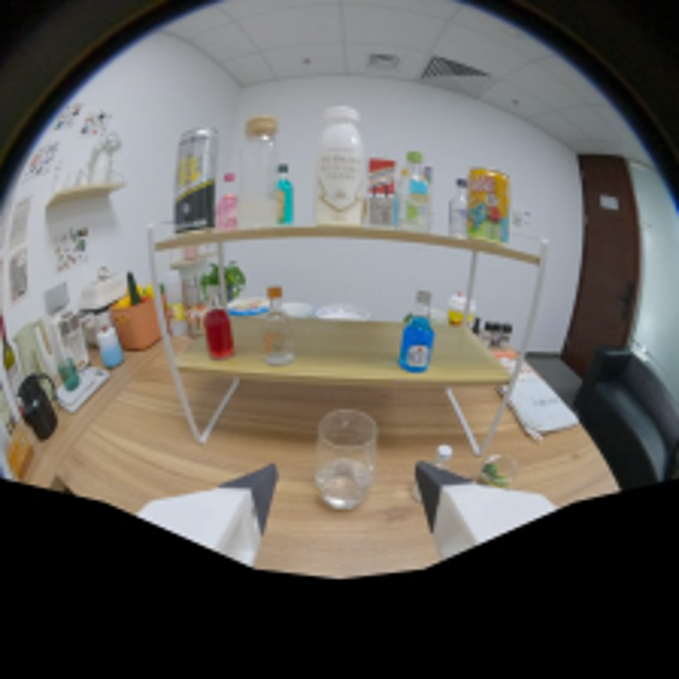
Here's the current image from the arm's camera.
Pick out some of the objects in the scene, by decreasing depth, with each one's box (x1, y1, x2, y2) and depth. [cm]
two-tier wooden shelf rack: [149, 221, 549, 455]; 37.8 cm
teal bottle: [279, 164, 294, 224]; 33.8 cm
white bottle: [449, 179, 467, 236]; 32.3 cm
red liquid bottle: [203, 294, 233, 361]; 31.6 cm
clear drinking glass: [315, 409, 379, 509]; 31.4 cm
small clear bottle: [261, 285, 294, 367]; 31.2 cm
blue liquid bottle: [400, 291, 433, 373]; 31.1 cm
clear drinking glass: [476, 455, 518, 488]; 30.4 cm
white bottle: [412, 446, 452, 503]; 27.6 cm
small clear bottle: [400, 152, 430, 230]; 24.7 cm
white bottle: [315, 106, 367, 227]; 23.1 cm
glass jar with lid: [239, 115, 279, 227]; 23.0 cm
yellow beverage can: [467, 167, 509, 242]; 22.7 cm
black beverage can: [173, 127, 218, 233]; 21.2 cm

